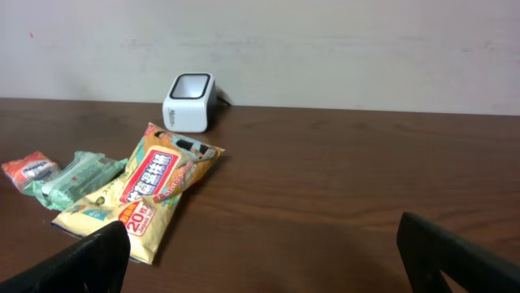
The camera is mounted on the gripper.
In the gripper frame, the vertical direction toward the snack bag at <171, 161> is down.
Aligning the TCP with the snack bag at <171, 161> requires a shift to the left.
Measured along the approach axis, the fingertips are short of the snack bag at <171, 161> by 0.23m.
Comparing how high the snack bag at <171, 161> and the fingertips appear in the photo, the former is higher.
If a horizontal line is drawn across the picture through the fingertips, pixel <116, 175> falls above it.
